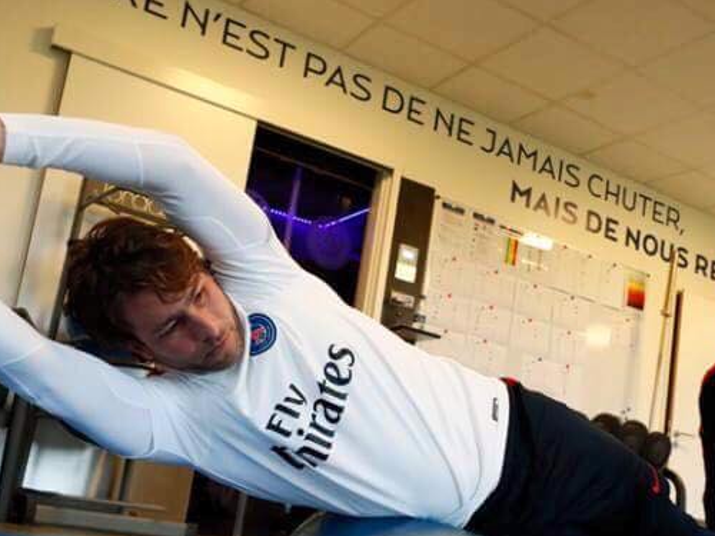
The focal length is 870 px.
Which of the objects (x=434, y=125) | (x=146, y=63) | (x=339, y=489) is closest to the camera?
(x=339, y=489)

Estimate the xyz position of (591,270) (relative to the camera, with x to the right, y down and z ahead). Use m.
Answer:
(1.56, 0.02, 5.72)

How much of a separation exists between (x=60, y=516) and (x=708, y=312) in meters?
4.74

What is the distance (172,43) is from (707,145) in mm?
3207

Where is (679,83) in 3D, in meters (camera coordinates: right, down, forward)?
(1.73, -0.99, 4.62)

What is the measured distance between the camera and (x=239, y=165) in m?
4.38

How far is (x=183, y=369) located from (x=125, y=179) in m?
0.41

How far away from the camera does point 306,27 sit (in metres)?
4.70

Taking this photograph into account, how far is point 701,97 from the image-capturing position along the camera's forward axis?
4.73 metres

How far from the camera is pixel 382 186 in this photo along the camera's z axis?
499 cm

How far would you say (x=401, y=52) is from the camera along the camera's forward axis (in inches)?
189

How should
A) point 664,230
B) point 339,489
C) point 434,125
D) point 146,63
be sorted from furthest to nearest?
point 664,230 > point 434,125 > point 146,63 > point 339,489

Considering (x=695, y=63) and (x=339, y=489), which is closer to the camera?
(x=339, y=489)

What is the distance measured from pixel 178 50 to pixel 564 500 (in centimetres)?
321

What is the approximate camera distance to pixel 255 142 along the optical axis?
196 inches

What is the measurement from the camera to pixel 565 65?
4.64 m

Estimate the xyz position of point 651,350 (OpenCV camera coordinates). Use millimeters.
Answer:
(2042, 576, 5935)

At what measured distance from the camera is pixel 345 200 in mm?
5354

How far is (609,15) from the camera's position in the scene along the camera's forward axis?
4116 millimetres

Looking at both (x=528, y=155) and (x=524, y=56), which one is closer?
(x=524, y=56)

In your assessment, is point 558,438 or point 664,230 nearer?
point 558,438

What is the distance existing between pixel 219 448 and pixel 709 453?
1586 millimetres

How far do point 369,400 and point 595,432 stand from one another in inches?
27.3
